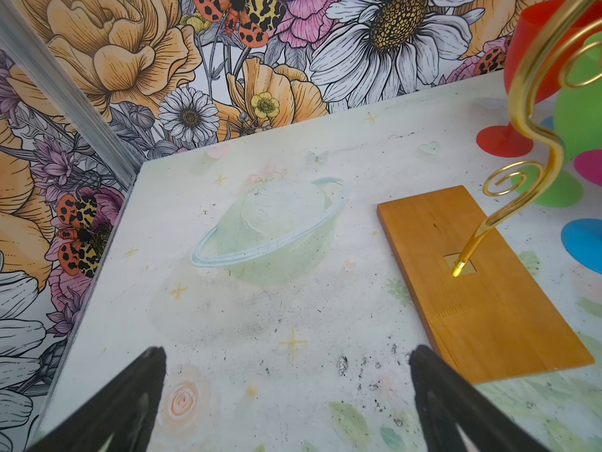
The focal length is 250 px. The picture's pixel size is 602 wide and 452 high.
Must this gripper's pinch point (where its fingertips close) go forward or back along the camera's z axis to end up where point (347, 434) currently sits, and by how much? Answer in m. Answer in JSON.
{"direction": "forward", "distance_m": 0.155}

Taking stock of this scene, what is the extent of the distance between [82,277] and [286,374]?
41.7 centimetres

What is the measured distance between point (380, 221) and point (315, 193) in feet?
0.395

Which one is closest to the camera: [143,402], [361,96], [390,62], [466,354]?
[143,402]

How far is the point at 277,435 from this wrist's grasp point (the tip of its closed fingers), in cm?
21.8

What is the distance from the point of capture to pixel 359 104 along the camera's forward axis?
57.9 cm

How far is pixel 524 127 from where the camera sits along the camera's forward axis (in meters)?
0.168

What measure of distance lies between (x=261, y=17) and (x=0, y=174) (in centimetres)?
46.4

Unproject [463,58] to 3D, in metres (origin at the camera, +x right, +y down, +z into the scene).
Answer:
(0.337, -0.325, 0.537)

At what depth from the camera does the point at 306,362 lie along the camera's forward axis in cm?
29.0

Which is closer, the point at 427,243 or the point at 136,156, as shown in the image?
the point at 427,243

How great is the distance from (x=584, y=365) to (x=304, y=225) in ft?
1.018

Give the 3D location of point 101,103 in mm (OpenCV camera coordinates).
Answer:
(-410, -235, 492)

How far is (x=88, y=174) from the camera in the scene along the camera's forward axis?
0.492 metres

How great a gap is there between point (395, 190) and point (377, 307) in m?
0.182

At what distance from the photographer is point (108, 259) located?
0.424 m

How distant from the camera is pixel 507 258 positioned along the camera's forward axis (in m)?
0.299

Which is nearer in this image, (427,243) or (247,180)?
(427,243)

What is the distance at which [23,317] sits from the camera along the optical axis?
0.342m

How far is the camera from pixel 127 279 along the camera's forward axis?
1.289ft

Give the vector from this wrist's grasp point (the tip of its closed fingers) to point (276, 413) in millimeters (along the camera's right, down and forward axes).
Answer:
(-21, 132, 171)

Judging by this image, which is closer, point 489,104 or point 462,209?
point 462,209

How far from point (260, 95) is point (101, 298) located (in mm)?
452

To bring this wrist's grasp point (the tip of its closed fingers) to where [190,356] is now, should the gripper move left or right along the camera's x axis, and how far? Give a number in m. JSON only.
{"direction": "left", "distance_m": 0.132}

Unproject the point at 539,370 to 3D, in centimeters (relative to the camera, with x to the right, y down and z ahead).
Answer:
(20.9, 11.8, 23.9)

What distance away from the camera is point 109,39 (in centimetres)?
41.8

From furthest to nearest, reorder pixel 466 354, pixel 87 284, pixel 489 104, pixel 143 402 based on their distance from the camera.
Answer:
pixel 489 104, pixel 87 284, pixel 466 354, pixel 143 402
